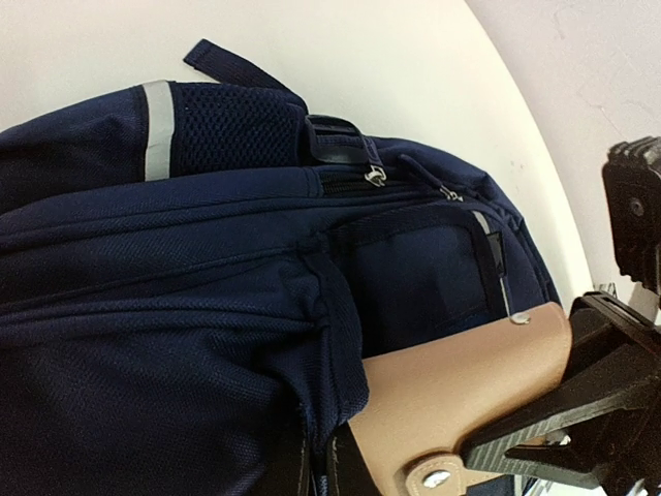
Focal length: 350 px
Estimate the distance between the camera and point (x=227, y=115). Measure in inches. Use a full sentence.
Answer:
Point (x=227, y=115) has a depth from the camera of 5.2 in.
Note to self: check how much farther point (x=474, y=310) is from the camera than point (x=182, y=229). Measure in inches. Use a full sentence.
Answer:
The depth gap between point (x=182, y=229) and the farther point (x=474, y=310) is 0.9 in.
Let me check the distance from point (x=474, y=310) to point (x=106, y=140). Measure in inches. Use a full sentence.
Answer:
The distance of point (x=474, y=310) from point (x=106, y=140) is about 6.2 in.
